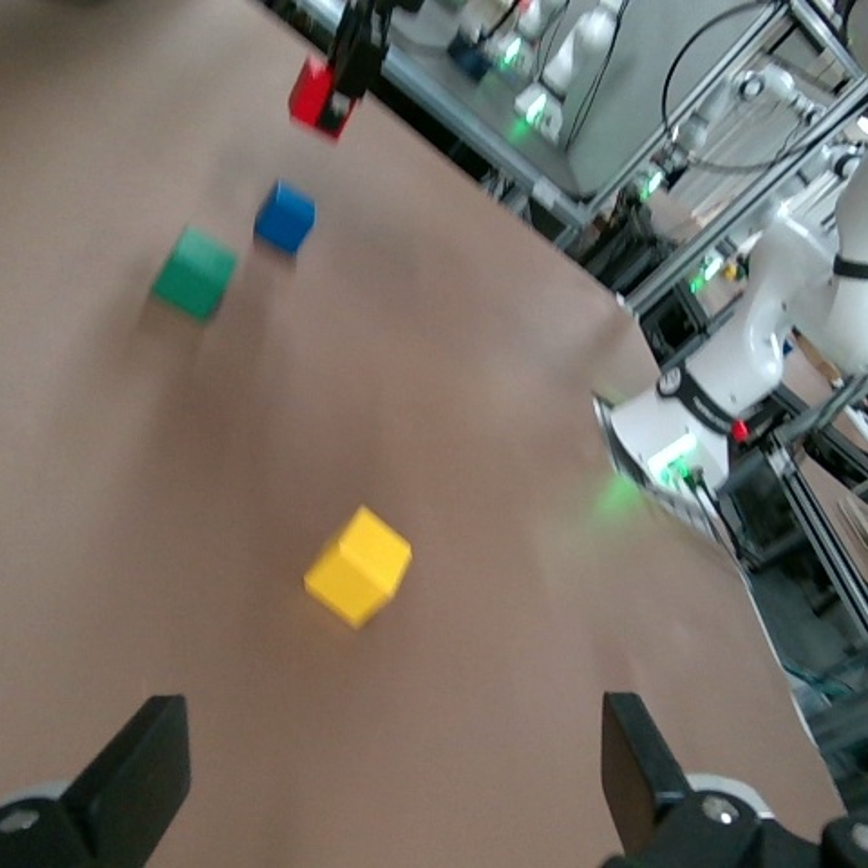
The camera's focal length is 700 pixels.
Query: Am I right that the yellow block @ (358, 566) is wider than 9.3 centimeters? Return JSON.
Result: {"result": false}
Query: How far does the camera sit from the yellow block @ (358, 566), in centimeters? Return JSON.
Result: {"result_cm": 48.1}
